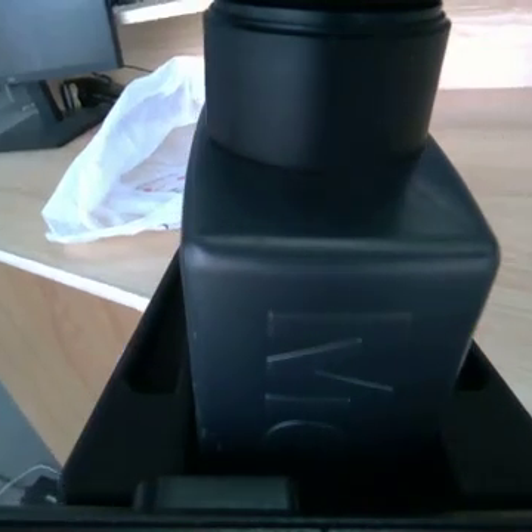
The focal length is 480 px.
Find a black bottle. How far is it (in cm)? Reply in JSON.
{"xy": [339, 250], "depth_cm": 5.5}
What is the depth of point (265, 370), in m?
0.064
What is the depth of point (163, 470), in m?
0.067
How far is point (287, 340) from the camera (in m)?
0.061
